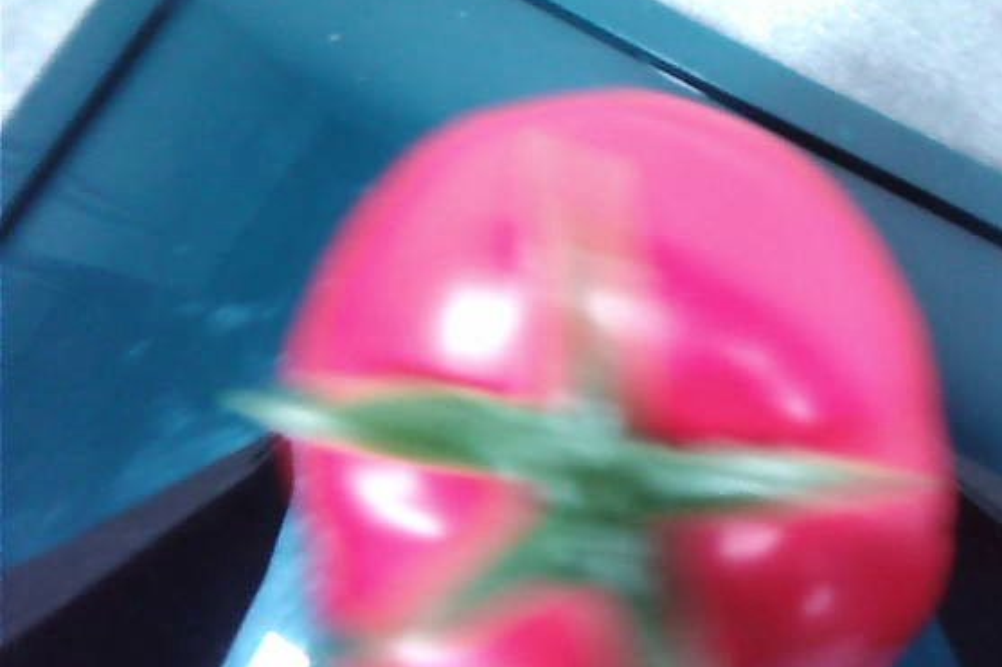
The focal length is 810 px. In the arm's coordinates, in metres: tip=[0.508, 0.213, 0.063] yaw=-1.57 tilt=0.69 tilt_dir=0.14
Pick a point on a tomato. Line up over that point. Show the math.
Tomato: pixel (765, 328)
Spot straight below the gripper: (596, 456)
Offset right in the picture ≈ 0.021 m
Offset up in the picture ≈ 0.008 m
Picture right, in the arm's axes = (cos(yaw), sin(yaw)) = (cos(-1.57), sin(-1.57)) = (0.001, -1.000)
Picture up, in the arm's axes = (-sin(yaw), cos(yaw)) = (1.000, 0.001)
Move = offset right × picture right + offset up × picture up = 0.021 × (0.001, -1.000) + 0.008 × (1.000, 0.001) = (0.008, -0.021) m
Target = tip + move = (0.508, 0.213) + (0.008, -0.021) = (0.516, 0.192) m
Length of the move = √(0.008² + (-0.021)²) = 0.022 m
Lined up to begin with (within 0.02 m)? 0.022 ≥ 0.02, so no
